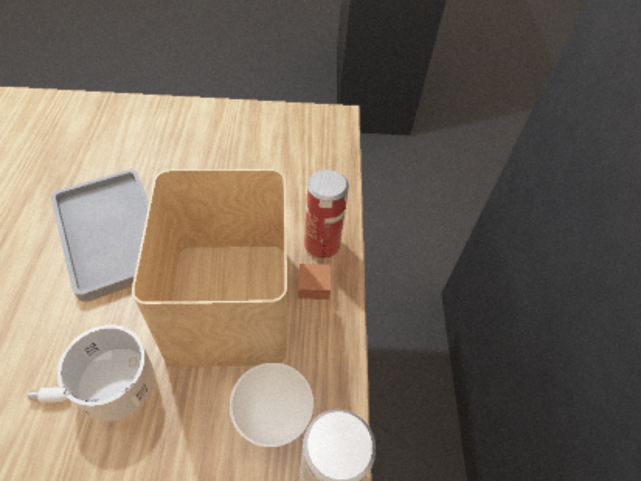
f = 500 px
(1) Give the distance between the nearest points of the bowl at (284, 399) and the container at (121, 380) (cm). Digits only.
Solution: 10
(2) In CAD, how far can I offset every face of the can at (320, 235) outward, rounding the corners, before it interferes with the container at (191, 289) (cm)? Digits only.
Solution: 3
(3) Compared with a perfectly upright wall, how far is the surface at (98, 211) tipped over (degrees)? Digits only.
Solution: 90
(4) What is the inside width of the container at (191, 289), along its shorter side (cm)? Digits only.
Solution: 15
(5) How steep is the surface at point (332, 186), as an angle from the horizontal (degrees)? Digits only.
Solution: 1
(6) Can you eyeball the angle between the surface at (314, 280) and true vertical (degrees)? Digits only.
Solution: 90
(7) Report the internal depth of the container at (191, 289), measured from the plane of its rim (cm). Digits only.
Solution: 16
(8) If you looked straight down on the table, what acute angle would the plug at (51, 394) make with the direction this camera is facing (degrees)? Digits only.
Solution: 82
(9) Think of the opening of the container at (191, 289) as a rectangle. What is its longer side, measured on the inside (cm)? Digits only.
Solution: 18
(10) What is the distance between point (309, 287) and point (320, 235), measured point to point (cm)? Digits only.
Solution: 7
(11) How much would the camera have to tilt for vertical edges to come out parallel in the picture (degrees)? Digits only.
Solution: 54
